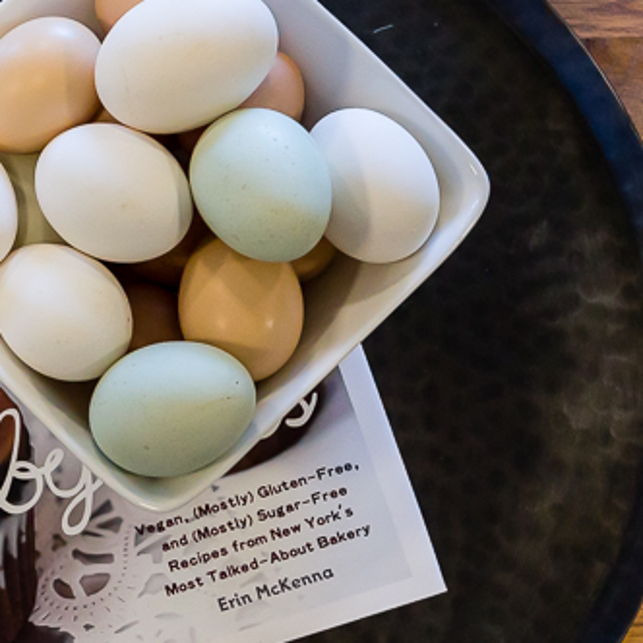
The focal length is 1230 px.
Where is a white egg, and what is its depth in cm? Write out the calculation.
Position in the image: (186, 57)
Edges: (99, 97), (272, 16)
Apparent span = √((272 − 99)² + (97 − 16)²) = 191 px
Real span ≈ 5.7 cm
Distance = focal length × real span / apparent span = 1230 × 5.7 / 191 = 36.7 cm
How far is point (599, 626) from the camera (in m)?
0.496
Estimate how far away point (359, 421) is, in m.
0.511
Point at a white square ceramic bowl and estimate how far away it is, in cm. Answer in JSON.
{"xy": [328, 91], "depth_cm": 40.8}
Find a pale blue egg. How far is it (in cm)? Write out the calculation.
Position in the image: (171, 407)
Edges: (93, 428), (254, 386)
Apparent span = √((254 − 93)² + (428 − 386)²) = 166 px
Real span ≈ 5.0 cm
Distance = focal length × real span / apparent span = 1230 × 5.0 / 166 = 37.0 cm
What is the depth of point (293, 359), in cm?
40.3
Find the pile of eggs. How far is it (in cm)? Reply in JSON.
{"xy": [155, 204], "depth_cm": 38.0}
